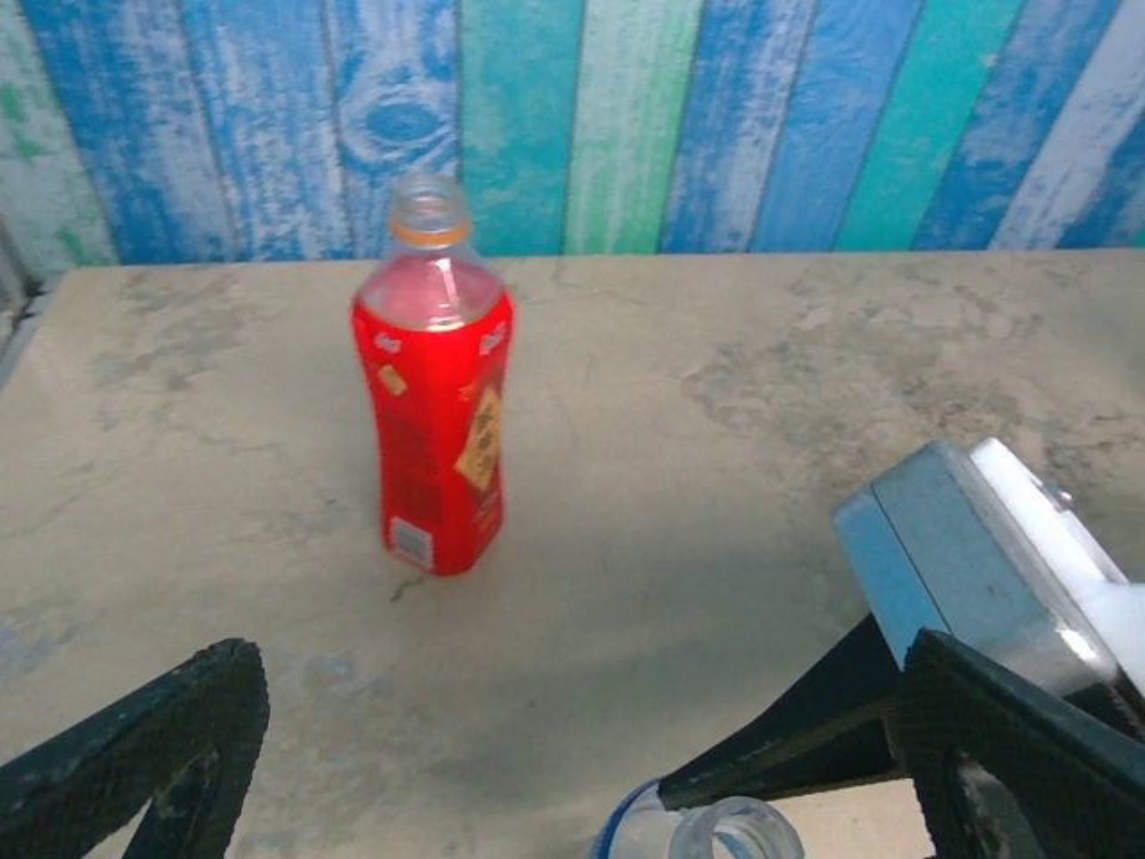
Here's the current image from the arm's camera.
Q: What's the grasp width for the bottle at pixel (x=432, y=317)? [centimetres] Tell me briefly.
A: For the bottle at pixel (x=432, y=317), the width is 6 centimeters.
